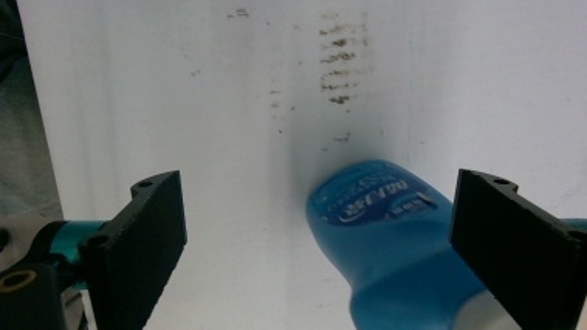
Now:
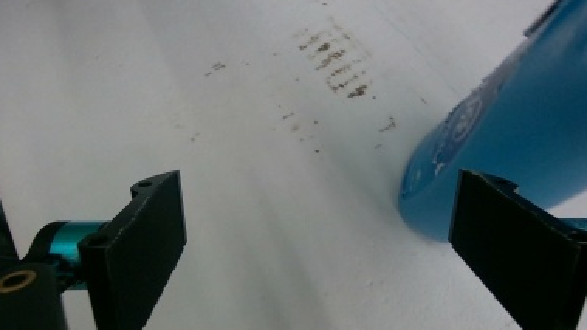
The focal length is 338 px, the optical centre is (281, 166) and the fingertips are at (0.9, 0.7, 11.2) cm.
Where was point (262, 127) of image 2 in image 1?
[250, 92]
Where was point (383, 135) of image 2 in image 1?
[333, 143]
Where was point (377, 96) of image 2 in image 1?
[350, 111]
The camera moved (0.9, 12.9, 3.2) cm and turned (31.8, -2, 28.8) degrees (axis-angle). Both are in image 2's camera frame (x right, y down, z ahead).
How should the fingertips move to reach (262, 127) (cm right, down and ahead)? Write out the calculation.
In image 1: (250, 92)
Lens distortion: small
Corrected for the turn = (250, 92) rotated by (-31.8, 2, -28.8) degrees = (276, 300)
Parallax in y = 300 - 127 = 173 px
Pixels from centre = 300 - 166 = 134 px
Depth = (focal length × move down - pixels from centre × move ahead) / parallax = (338 × 12.9 - 134 × 3.2) / 173 = (4360.2 - 428.8) / 173 = 3931.4 / 173 = 22.7 cm
Right of the camera = (x - centre x) × depth / focal length = (262 - 281) × 22.7 / 338 = -1.3 cm
Down from the camera = (y - centre y) × depth / focal length = (127 - 166) × 22.7 / 338 = -2.6 cm
Offset = (right, down, depth) - fingertips = (-1.3, -2.6, 22.7) - (0.9, 0.7, 11.2) = (-2.2, -3.3, 11.5) cm
Between the fingers? no
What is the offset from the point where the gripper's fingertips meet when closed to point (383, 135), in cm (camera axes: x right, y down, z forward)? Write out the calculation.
In image 1: (333, 143)
Lens distortion: small
Corrected for the turn = (333, 143) rotated by (-31.8, 2, -28.8) degrees = (382, 306)
Parallax in y = 306 - 135 = 171 px
Pixels from centre = 306 - 166 = 140 px
Depth = (focal length × move down - pixels from centre × move ahead) / parallax = (338 × 12.9 - 140 × 3.2) / 171 = (4360.2 - 448) / 171 = 3912.2 / 171 = 22.9 cm
Right of the camera = (x - centre x) × depth / focal length = (383 - 281) × 22.9 / 338 = 6.9 cm
Down from the camera = (y - centre y) × depth / focal length = (135 - 166) × 22.9 / 338 = -2.1 cm
Offset = (right, down, depth) - fingertips = (6.9, -2.1, 22.9) - (0.9, 0.7, 11.2) = (6.0, -2.8, 11.7) cm
Between the fingers? no
